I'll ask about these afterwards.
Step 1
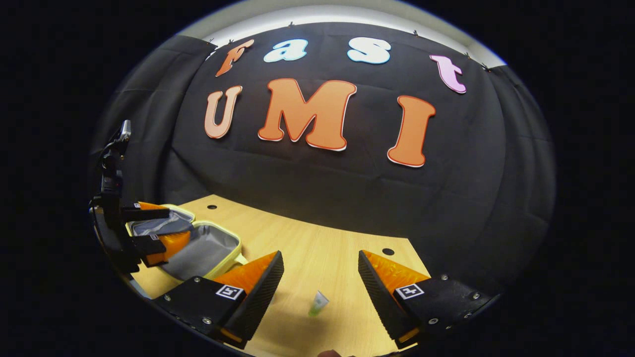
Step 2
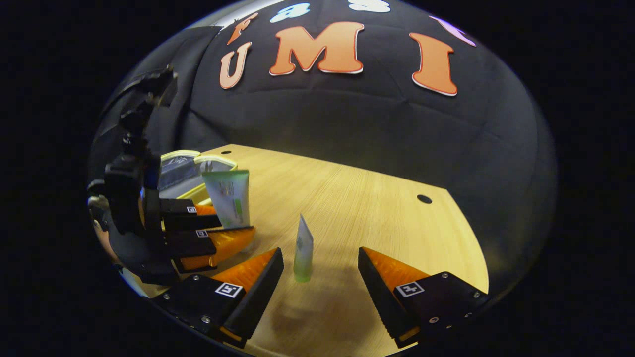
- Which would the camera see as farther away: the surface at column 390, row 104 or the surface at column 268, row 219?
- the surface at column 390, row 104
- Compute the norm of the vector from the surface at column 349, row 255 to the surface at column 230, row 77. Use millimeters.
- 945 millimetres
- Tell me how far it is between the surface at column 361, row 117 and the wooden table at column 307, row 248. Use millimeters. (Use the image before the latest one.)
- 566 millimetres
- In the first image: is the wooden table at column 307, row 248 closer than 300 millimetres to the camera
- nope
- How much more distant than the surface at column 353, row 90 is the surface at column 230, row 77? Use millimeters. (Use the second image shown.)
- 109 millimetres
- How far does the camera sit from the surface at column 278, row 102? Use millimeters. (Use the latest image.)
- 541 millimetres
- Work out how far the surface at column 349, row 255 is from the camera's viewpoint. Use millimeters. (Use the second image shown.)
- 244 millimetres
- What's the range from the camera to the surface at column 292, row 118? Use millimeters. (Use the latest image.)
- 564 millimetres
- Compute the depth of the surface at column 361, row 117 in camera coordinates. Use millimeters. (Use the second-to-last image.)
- 516 millimetres
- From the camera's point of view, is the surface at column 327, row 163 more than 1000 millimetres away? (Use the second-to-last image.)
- nope
